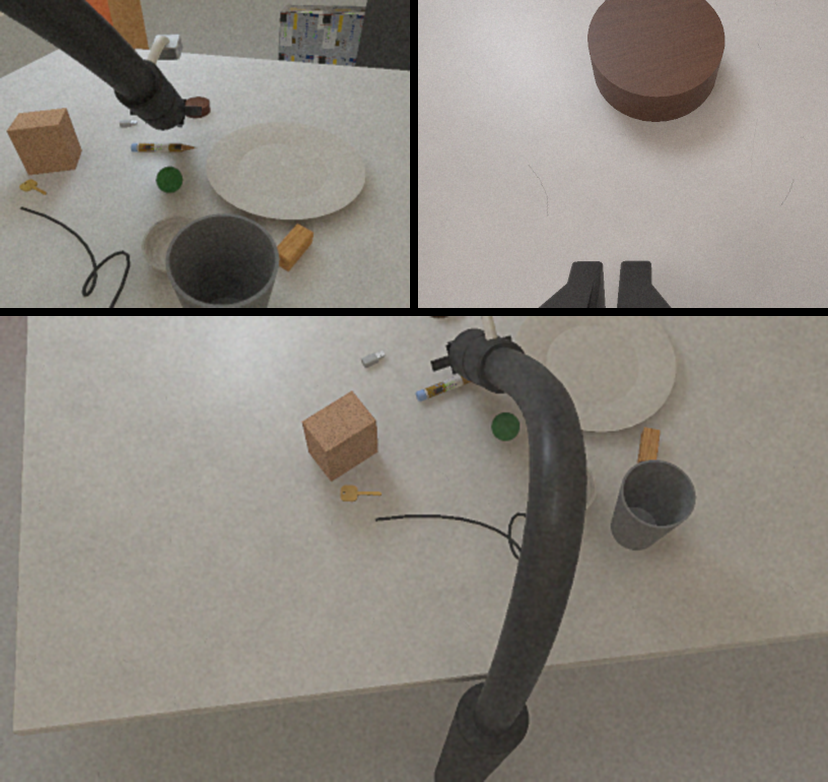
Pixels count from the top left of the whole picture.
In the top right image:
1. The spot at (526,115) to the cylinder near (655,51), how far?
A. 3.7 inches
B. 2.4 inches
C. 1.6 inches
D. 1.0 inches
B
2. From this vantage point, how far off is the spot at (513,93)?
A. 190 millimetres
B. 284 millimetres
A
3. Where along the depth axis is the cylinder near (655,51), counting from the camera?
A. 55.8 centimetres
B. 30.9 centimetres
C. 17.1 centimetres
C
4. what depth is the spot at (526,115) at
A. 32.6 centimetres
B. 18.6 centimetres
B
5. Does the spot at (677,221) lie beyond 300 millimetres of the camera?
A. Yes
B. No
B
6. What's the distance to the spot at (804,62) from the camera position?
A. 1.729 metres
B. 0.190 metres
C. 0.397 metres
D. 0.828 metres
B
